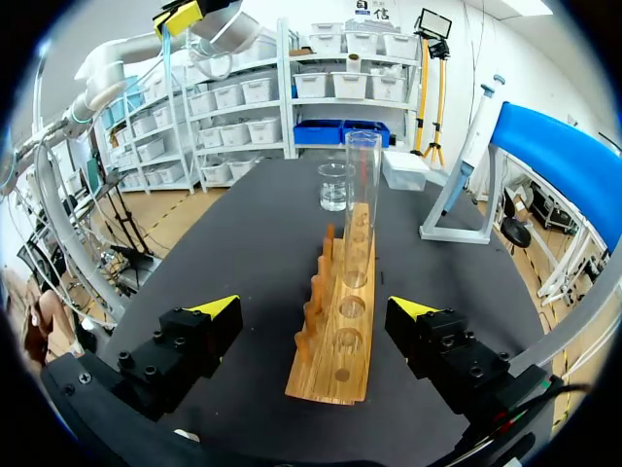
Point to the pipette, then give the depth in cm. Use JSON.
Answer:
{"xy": [476, 136], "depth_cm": 18.4}

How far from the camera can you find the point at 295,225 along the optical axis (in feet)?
1.289

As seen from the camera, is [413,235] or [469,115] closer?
[413,235]

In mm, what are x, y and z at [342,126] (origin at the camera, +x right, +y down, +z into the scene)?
(239, -870, 1627)

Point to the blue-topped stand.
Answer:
(549,146)

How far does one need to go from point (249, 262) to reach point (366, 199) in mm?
249

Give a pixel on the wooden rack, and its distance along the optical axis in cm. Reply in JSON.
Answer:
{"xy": [330, 374], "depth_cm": 11.0}

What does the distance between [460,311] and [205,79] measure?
243.4cm

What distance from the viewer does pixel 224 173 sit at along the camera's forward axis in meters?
2.094

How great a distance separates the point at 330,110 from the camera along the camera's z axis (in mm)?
2018

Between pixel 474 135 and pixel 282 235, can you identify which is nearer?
pixel 474 135

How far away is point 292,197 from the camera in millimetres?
483

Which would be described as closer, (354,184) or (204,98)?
(354,184)

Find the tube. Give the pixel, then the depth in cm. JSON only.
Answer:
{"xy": [362, 199], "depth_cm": 12.1}

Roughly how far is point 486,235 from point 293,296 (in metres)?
0.383

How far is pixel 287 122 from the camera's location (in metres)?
1.664

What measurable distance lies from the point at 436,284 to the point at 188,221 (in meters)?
2.158

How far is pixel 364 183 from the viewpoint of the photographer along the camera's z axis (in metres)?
0.114

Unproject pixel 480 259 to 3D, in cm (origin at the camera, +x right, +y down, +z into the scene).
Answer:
(30.2, 5.9, 28.1)

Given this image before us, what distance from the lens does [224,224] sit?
40.6cm

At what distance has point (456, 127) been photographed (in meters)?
1.745
